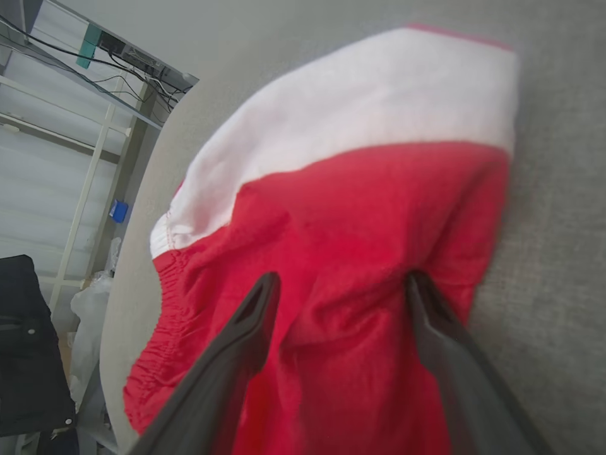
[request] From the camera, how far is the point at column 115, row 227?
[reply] 218.5 centimeters
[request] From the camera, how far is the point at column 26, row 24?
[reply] 113.8 centimeters
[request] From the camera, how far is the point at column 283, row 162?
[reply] 9.5 centimeters
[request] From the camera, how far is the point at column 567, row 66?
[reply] 8.1 centimeters
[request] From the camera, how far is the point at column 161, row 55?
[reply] 96.9 centimeters
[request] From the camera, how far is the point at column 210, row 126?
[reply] 31.6 centimeters
